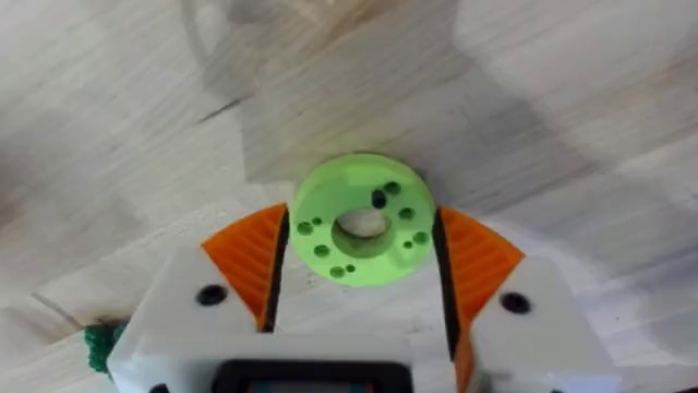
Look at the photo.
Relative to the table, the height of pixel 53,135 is 0.000 metres.
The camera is 0.205 metres above the table.
